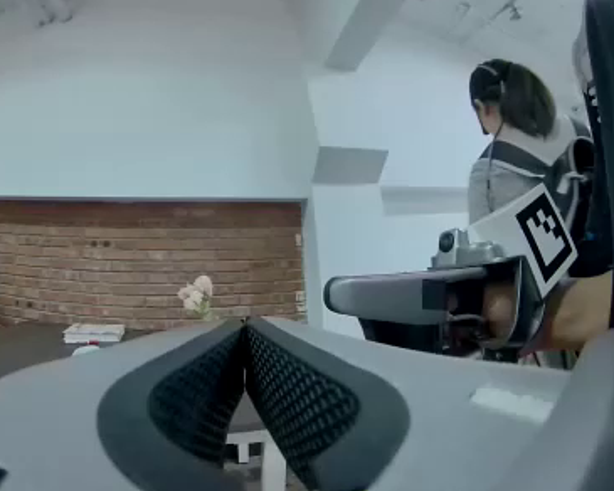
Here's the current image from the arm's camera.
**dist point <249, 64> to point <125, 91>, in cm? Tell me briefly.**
The 3D distance between point <249, 64> and point <125, 91> comes to 79.2 centimetres.

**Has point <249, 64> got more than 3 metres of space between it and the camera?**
no

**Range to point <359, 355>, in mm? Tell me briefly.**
Looking through the camera, point <359, 355> is about 81 millimetres away.

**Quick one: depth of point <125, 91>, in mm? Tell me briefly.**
In this image, the depth of point <125, 91> is roughly 1022 millimetres.

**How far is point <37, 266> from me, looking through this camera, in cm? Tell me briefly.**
The z-distance from the camera to point <37, 266> is 93.3 centimetres.

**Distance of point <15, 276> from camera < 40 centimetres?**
no

